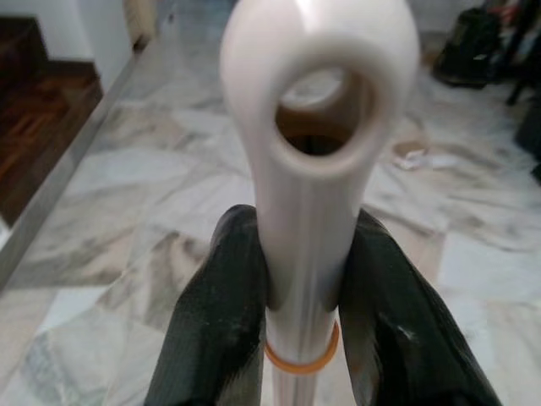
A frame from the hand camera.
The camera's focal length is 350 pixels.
The spot at [8, 285] nearer to the lens than the spot at [434, 225]? Return a boolean.
=> True
Does the gap between the lens and the spot at [479, 320] exceed 200 cm? Return a boolean.
=> False
Range to the spot at [153, 208]? A rough figure will do.
=> 117 cm.
